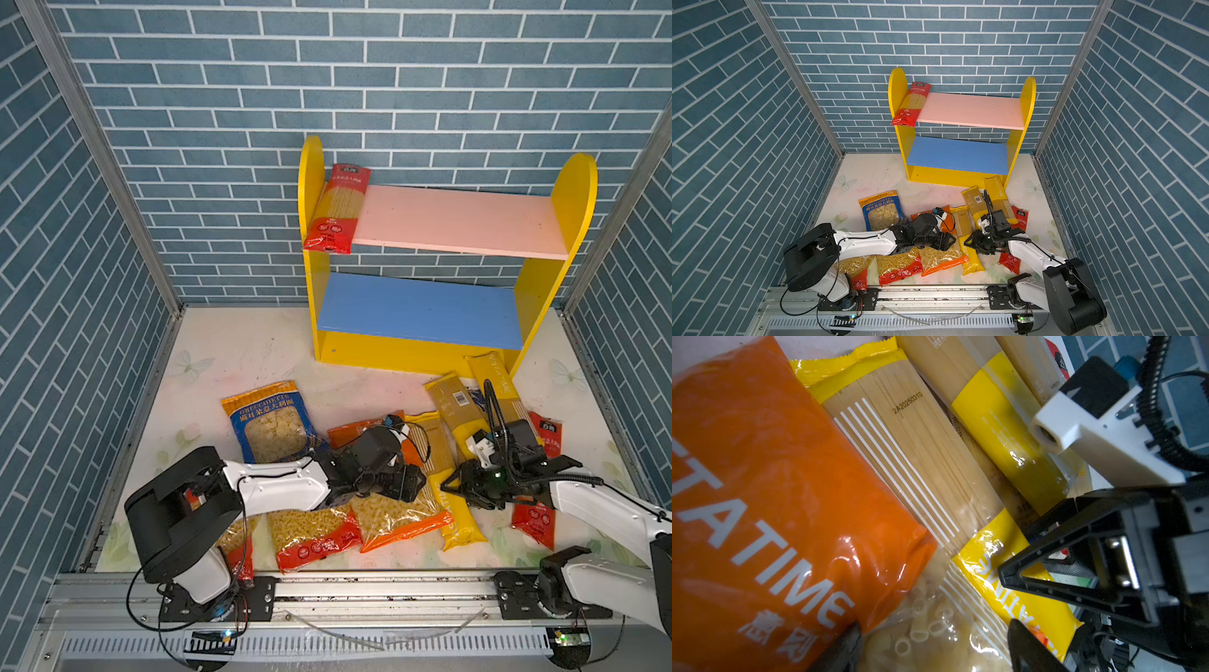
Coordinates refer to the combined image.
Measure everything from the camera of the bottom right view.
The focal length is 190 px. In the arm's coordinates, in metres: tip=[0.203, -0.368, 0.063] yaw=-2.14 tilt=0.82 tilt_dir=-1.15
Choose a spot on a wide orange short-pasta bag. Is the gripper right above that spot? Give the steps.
Wide orange short-pasta bag: pixel (758, 481)
Going straight down, the gripper lands at: (922, 623)
Error right in the image ~ -0.075 m
Error up in the image ~ 0.062 m
Image right, in the arm's axes = (cos(yaw), sin(yaw)) = (cos(-2.14), sin(-2.14)) = (-0.539, -0.842)
Image up, in the arm's axes = (-sin(yaw), cos(yaw)) = (0.842, -0.539)
Move = error right * image right + error up * image up = -0.075 * (-0.539, -0.842) + 0.062 * (0.842, -0.539) = (0.093, 0.030) m
Target = tip + move = (0.203, -0.368) + (0.093, 0.030) = (0.296, -0.338) m
Distance to move = sqrt(0.093**2 + 0.030**2) = 0.098 m
Lined up (within 0.02 m)? 0.098 >= 0.02, so no
